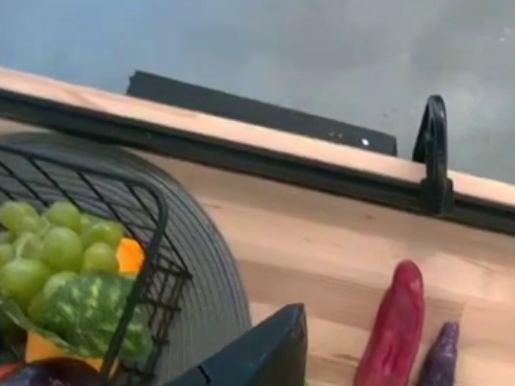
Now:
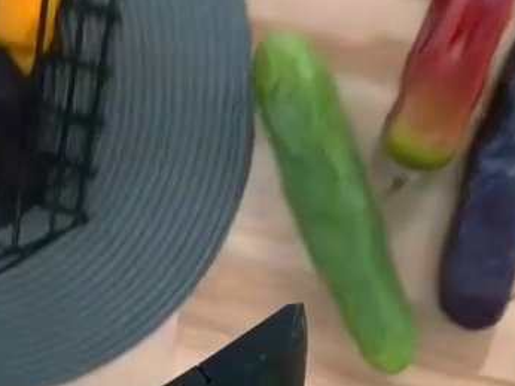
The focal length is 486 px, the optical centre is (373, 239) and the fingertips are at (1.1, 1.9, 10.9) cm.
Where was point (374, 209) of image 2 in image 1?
out of view
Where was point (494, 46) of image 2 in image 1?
[413, 360]
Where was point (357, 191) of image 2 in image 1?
out of view
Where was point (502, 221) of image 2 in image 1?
out of view
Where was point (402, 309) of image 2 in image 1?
out of view
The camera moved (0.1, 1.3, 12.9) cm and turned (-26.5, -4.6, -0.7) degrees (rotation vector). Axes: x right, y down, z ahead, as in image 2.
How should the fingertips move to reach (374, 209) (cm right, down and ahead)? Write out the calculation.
Same point in image 1: out of view, so can't triangulate
Depth by eye: about 22.8 cm
Right of the camera = (x - centre x) * depth / focal length = (374 - 373) * 22.8 / 486 = 0.0 cm
Down from the camera = (y - centre y) * depth / focal length = (209 - 239) * 22.8 / 486 = -1.4 cm
Offset = (right, down, depth) - fingertips = (0.0, -1.4, 22.8) - (1.1, 1.9, 10.9) = (-1.1, -3.3, 11.9) cm
If I closed now, would that point be between the fingertips? no
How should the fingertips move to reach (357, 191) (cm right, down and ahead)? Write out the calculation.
Same point in image 1: out of view, so can't triangulate
Depth by eye: about 22.0 cm
Right of the camera = (x - centre x) * depth / focal length = (357 - 373) * 22.0 / 486 = -0.7 cm
Down from the camera = (y - centre y) * depth / focal length = (191 - 239) * 22.0 / 486 = -2.2 cm
Offset = (right, down, depth) - fingertips = (-0.7, -2.2, 22.0) - (1.1, 1.9, 10.9) = (-1.8, -4.1, 11.1) cm
If I closed now, would that point be between the fingertips? no
